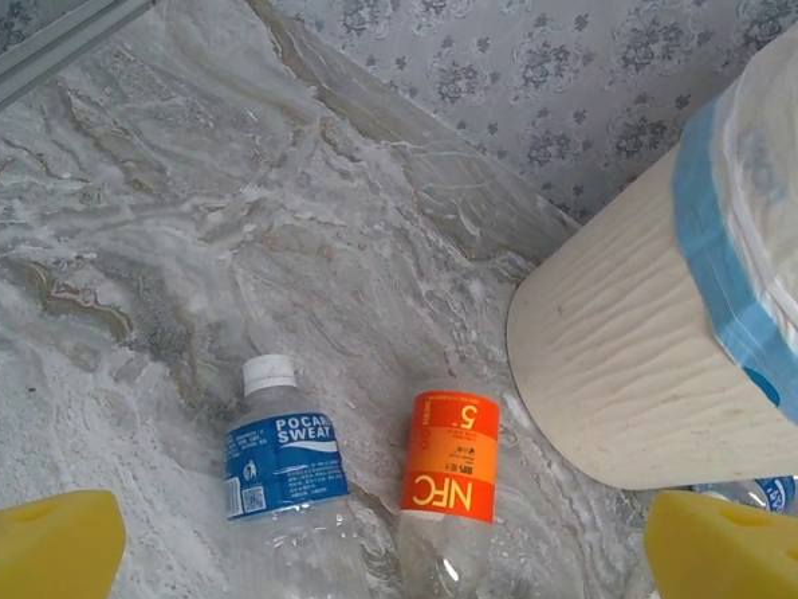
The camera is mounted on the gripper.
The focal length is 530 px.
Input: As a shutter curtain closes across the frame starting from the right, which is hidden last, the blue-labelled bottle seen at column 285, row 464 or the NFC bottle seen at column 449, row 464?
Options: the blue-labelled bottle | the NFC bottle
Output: the blue-labelled bottle
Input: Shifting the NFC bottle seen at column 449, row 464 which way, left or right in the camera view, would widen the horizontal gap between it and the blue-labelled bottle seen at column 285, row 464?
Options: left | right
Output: right
